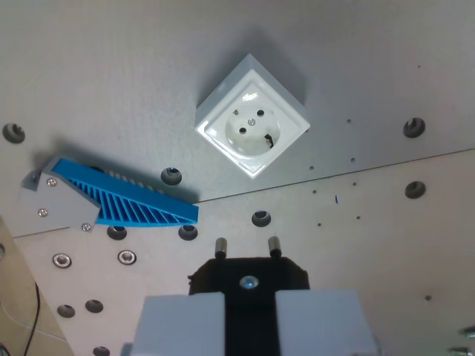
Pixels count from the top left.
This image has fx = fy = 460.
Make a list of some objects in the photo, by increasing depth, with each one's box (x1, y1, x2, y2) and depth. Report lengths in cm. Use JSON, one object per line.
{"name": "white power socket", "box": [195, 54, 309, 178], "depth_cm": 33.5}
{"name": "blue ribbed plastic finger", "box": [53, 159, 198, 227], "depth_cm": 36.8}

